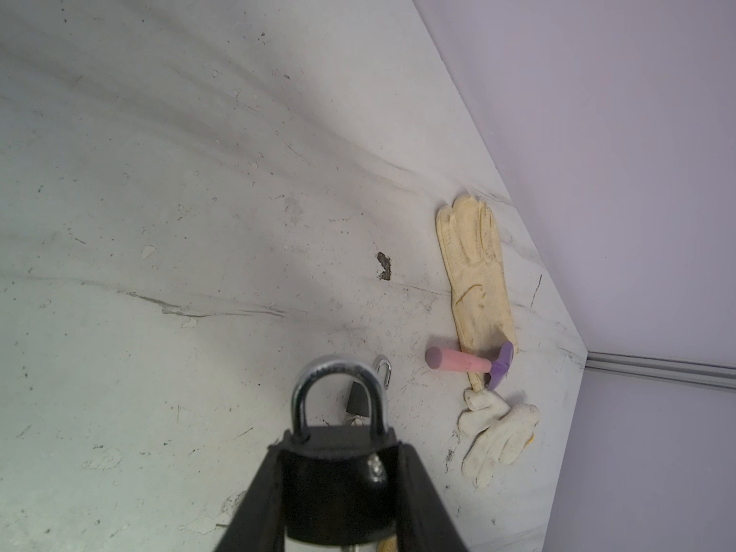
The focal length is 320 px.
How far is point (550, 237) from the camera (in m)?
0.576
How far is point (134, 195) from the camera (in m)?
0.223
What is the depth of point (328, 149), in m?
0.320
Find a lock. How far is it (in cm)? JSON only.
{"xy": [339, 461], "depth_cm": 8.2}
